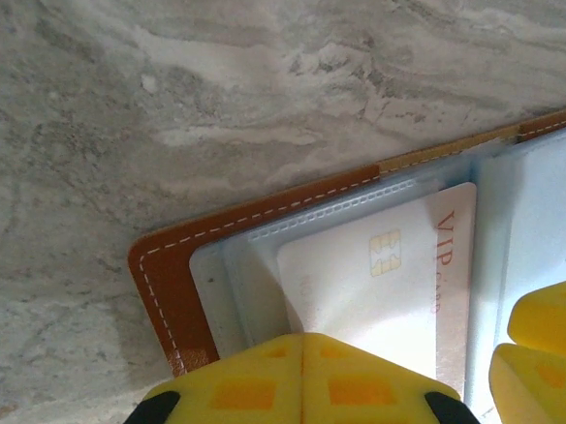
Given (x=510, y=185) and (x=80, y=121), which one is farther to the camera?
(x=510, y=185)

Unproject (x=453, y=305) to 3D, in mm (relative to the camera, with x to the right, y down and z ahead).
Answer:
(50, 27, 109)

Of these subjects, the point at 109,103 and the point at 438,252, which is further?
the point at 438,252

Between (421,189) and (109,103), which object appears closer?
(109,103)

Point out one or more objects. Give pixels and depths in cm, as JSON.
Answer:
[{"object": "whitish credit card", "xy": [369, 288], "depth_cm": 9.4}]

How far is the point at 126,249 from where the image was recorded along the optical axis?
0.252 feet

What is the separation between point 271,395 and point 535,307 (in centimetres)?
7.1

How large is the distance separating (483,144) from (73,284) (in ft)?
0.335

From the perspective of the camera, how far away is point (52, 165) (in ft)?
0.217

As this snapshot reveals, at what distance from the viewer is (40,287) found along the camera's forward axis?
0.074 meters

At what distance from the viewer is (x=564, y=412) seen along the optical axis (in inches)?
2.60

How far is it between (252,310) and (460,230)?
2.31 inches

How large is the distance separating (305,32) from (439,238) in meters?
0.060

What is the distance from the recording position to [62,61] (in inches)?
2.40

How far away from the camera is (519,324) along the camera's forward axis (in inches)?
3.85

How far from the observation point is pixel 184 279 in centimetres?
8.0

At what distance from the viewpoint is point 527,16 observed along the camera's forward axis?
3.52 inches

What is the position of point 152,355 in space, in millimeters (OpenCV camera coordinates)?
(-30, 33, 89)
